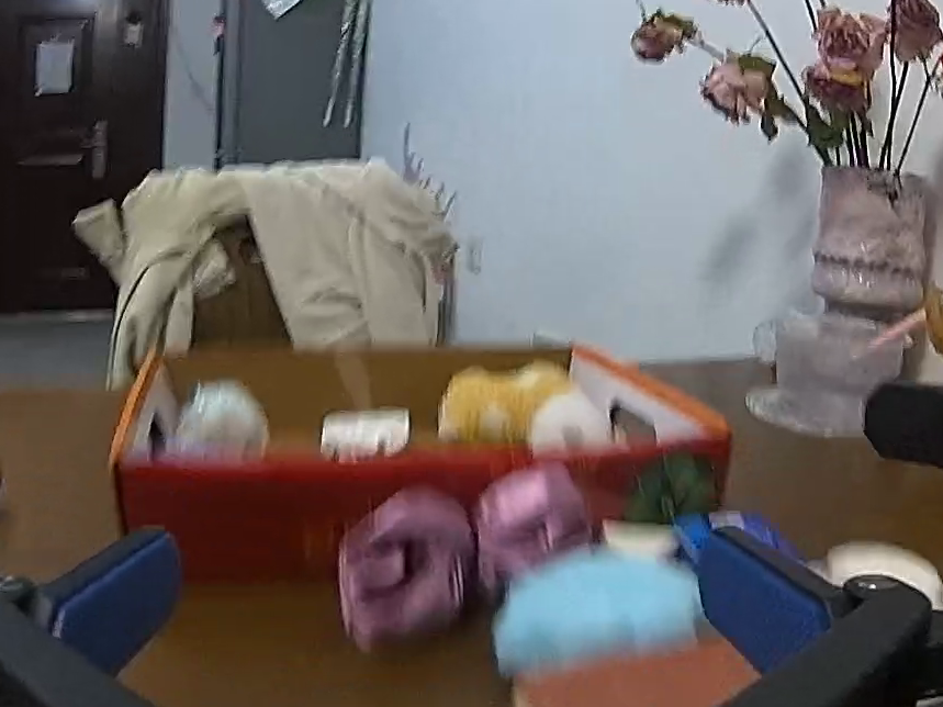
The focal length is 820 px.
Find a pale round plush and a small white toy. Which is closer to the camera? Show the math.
Pale round plush: pixel (224, 418), depth: about 50.4 cm
Small white toy: pixel (367, 433), depth: about 58.1 cm
Compare the depths: 50.4 < 58.1
Answer: pale round plush
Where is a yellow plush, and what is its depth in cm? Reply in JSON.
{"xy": [502, 400], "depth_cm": 57.6}
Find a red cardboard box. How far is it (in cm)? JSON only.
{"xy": [271, 496], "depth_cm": 37.3}
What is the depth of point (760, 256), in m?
1.12
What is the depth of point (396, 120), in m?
2.75
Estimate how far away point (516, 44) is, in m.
1.86
